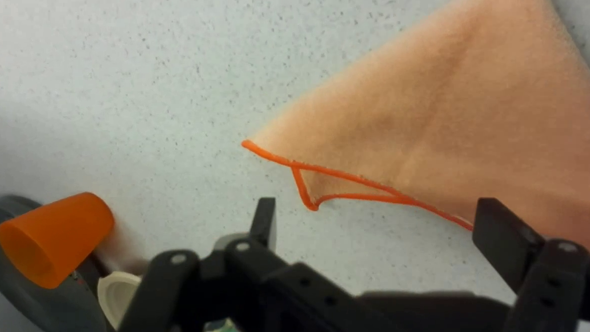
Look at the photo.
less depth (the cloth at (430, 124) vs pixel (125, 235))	the cloth at (430, 124)
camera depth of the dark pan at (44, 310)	54 centimetres
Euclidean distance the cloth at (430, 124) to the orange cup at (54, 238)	34 centimetres
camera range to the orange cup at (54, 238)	35 centimetres
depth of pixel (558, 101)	17 centimetres
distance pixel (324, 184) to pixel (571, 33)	16 centimetres
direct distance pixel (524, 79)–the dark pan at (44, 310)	65 centimetres
